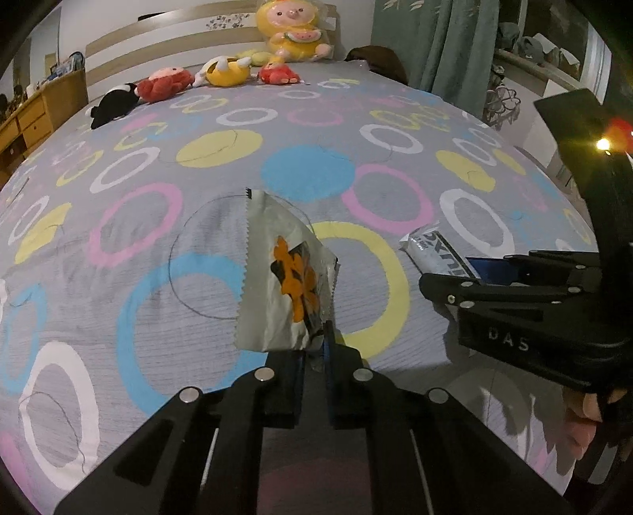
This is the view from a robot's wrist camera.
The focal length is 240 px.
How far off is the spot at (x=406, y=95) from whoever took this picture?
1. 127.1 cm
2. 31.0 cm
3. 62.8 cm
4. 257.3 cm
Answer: 3. 62.8 cm
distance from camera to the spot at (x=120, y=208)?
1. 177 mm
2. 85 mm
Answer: 1. 177 mm
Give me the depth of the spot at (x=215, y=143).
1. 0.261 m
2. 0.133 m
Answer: 1. 0.261 m
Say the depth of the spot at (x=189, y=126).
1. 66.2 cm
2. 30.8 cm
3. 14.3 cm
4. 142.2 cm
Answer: 2. 30.8 cm
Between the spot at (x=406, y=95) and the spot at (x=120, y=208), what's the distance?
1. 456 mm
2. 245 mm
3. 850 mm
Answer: 3. 850 mm
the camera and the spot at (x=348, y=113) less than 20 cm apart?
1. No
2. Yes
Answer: 1. No
